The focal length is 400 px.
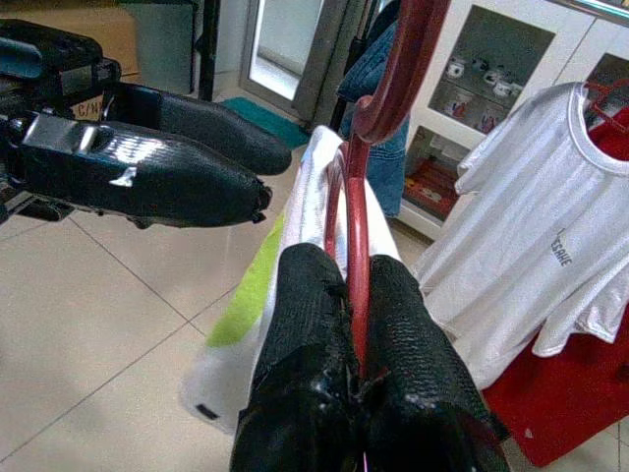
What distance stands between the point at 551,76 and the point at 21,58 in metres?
1.214

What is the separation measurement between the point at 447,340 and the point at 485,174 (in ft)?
2.594

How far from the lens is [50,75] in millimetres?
115

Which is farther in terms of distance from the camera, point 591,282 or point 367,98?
point 591,282

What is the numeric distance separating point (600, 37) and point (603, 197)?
0.609 meters

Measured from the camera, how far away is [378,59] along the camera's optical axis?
2.054ft

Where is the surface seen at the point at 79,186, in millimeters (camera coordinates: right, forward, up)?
(-62, 106, 13)

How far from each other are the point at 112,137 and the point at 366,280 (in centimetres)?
7.8

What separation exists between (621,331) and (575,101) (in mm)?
361

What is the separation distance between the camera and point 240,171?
0.117 m

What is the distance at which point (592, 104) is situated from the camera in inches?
23.72

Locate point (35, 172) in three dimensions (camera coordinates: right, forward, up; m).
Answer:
(-0.073, 0.104, 0.016)

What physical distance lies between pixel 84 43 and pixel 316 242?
0.104 meters

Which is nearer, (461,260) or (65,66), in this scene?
(65,66)

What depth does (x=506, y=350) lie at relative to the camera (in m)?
0.701

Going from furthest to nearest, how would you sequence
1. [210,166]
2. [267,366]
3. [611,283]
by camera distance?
[611,283] > [210,166] > [267,366]

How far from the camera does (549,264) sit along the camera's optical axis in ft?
2.054

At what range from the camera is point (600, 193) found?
0.569 meters

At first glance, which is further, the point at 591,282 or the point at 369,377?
the point at 591,282

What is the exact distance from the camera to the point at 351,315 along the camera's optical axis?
2.81 inches

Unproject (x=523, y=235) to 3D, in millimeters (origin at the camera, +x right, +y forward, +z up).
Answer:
(362, 678, -4)

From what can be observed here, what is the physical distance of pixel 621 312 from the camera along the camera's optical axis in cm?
57.9

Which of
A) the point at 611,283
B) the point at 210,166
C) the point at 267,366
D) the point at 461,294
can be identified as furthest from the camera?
the point at 461,294
